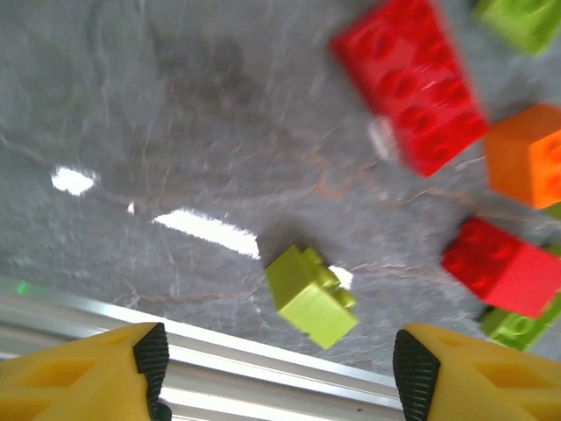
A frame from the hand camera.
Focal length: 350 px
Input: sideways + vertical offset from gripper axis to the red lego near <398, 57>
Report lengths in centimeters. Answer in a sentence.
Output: Along its own axes, the gripper should go toward the red lego near <398, 57> by 4.0 centimetres to the right and 6.8 centimetres up.
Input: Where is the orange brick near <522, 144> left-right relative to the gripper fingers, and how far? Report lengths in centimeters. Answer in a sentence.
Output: The lateral shift required before the jaws line up with the orange brick near <522, 144> is 9.6 centimetres to the right.
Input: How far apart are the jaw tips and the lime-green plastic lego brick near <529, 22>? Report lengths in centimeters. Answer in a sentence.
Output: From the fingertips, the distance to the lime-green plastic lego brick near <529, 22> comes to 15.1 centimetres.
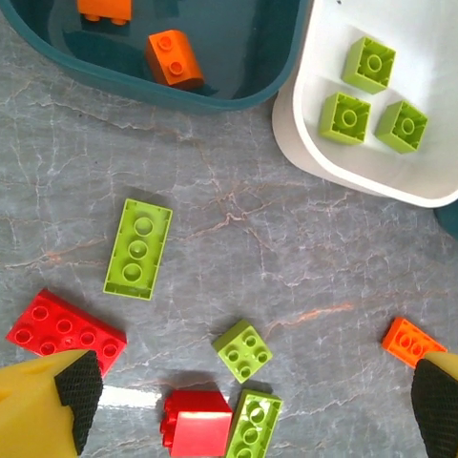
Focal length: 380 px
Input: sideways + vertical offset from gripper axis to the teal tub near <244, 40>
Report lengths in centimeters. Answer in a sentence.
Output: Along its own axes, the gripper should go toward the teal tub near <244, 40> by 1.0 centimetres to the left and 7.8 centimetres up.
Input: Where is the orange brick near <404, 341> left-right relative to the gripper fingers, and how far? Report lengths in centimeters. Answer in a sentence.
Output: The lateral shift required before the jaws line up with the orange brick near <404, 341> is 13.4 centimetres to the right.
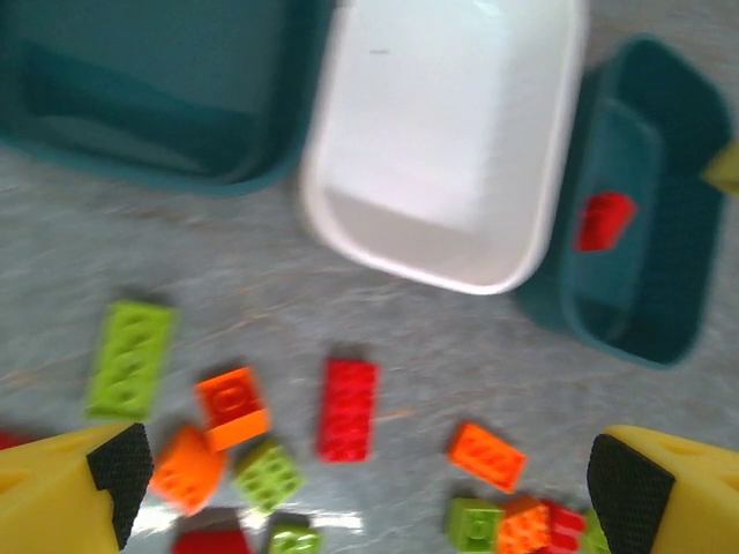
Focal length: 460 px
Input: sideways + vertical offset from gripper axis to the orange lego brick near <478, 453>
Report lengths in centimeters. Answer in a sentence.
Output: Along its own axes, the gripper should go toward the orange lego brick near <478, 453> by 8.2 centimetres to the right and 19.5 centimetres down.
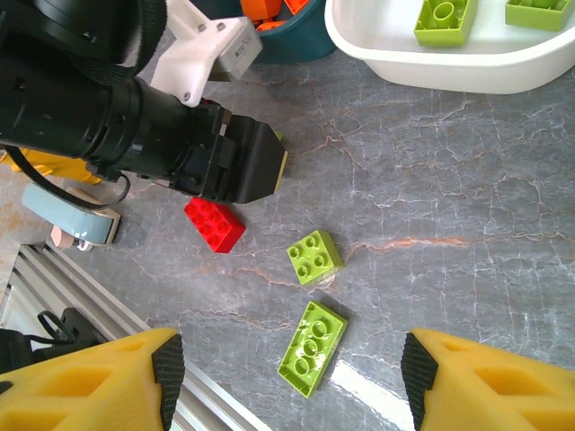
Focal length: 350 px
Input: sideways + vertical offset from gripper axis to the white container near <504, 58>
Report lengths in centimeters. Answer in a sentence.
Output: Along its own axes, the gripper should go toward the white container near <504, 58> by 10.5 centimetres to the right and 6.6 centimetres up.
